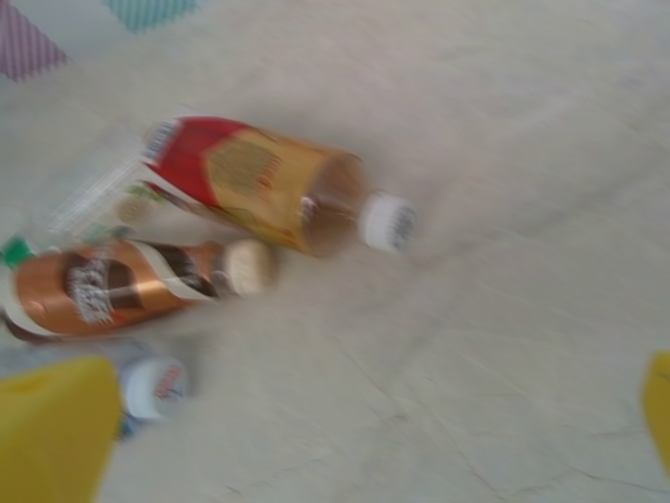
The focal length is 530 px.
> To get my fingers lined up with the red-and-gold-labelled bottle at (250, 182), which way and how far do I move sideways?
Left: 70 mm
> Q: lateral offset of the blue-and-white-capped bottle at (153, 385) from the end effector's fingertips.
Left: 117 mm
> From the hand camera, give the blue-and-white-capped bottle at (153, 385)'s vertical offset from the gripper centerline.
Down: 144 mm
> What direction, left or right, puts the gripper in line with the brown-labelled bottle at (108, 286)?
Left
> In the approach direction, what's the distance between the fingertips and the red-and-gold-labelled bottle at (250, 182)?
196 mm
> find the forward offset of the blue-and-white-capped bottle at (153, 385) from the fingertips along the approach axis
131 mm
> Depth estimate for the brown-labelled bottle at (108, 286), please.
306 mm
